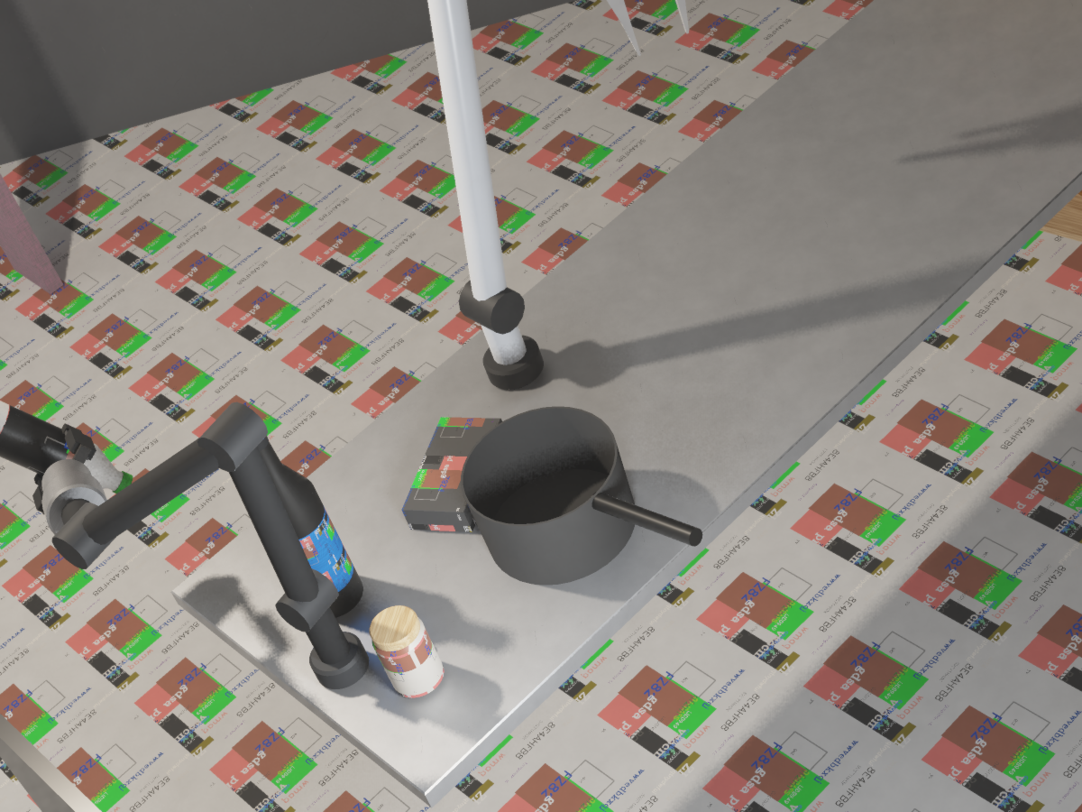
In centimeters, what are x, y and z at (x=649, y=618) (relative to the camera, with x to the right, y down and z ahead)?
(18.0, 35.3, 333.6)

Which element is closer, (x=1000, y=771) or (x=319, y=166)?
(x=1000, y=771)

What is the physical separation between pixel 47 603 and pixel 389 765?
62.10 inches

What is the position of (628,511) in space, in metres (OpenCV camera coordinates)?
(0.103, 0.124, 2.365)

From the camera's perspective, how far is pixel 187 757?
11.112ft

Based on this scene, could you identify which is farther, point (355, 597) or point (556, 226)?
point (556, 226)

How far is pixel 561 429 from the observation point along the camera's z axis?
2.564m

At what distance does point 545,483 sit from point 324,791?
2.986ft

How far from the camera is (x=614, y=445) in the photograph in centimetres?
246.3

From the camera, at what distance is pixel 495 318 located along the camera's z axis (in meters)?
2.664

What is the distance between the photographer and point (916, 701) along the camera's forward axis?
3.080 meters

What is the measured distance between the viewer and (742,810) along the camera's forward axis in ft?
9.920

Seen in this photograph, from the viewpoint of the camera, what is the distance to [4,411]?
2.476 metres

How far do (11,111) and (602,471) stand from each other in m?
2.687

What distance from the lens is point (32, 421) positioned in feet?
8.182

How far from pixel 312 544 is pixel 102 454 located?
0.310m

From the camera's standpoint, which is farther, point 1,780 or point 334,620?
point 1,780
